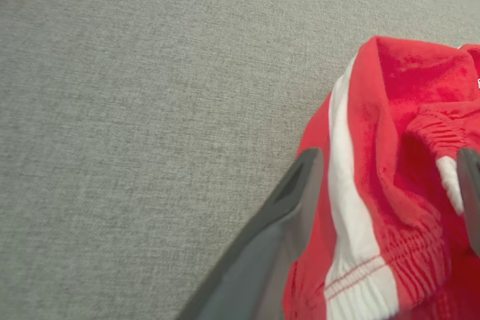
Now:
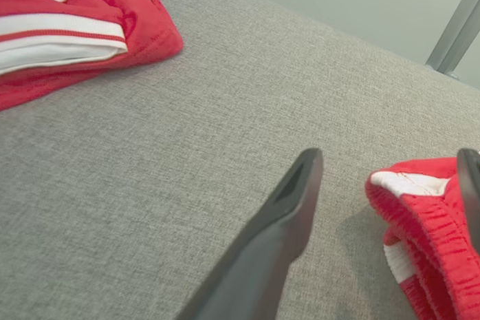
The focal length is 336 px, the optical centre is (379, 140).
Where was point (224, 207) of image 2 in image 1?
[143, 101]
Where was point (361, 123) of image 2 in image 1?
[289, 12]
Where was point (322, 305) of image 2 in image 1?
[264, 175]
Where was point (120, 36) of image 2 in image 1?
out of view
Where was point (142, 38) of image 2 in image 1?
out of view
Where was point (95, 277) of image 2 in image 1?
[12, 178]
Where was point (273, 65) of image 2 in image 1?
out of view
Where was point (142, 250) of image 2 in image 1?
[58, 148]
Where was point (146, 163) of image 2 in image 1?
[47, 69]
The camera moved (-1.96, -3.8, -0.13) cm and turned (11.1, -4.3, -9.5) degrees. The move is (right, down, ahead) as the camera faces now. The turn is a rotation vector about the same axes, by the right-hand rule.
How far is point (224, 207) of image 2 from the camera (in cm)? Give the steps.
Same point in image 1: (143, 101)
Lens distortion: small
With the camera's turn undone = (143, 101) rotated by (-11.1, 4.3, 9.5) degrees = (185, 132)
Disparity in y = 132 - 207 = -75 px
Pixels from centre = 132 - 140 = -8 px
Depth = (focal length · move down - pixels from centre · move ahead) / disparity = (336 · (-3.8) - (-8) · (-0.13)) / (-75) = (-1276.8 - 1.04) / (-75) = -1277.84 / (-75) = 17.0 cm
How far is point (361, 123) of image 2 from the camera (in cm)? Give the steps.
Same point in image 1: (289, 12)
Lens distortion: small
With the camera's turn undone = (289, 12) rotated by (-11.1, 4.3, 9.5) degrees = (335, 73)
Disparity in y = 73 - 123 = -50 px
Pixels from centre = 73 - 140 = -67 px
Depth = (focal length · move down - pixels from centre · move ahead) / disparity = (336 · (-3.8) - (-67) · (-0.13)) / (-50) = (-1276.8 - 8.71) / (-50) = -1285.51 / (-50) = 25.7 cm
